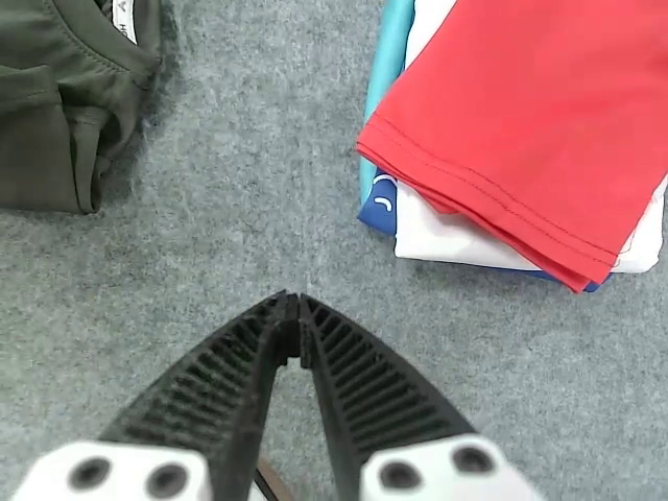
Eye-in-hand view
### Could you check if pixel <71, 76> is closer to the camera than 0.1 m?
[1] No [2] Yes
[1]

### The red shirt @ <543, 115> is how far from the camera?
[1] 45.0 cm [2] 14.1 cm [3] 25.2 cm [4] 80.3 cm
[3]

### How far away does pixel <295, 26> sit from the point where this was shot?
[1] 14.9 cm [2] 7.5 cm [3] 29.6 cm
[3]

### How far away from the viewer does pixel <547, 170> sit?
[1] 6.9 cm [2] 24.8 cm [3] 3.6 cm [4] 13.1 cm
[2]

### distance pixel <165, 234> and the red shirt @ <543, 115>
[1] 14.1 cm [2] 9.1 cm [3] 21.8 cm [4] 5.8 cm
[3]

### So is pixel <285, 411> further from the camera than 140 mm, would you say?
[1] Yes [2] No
[1]

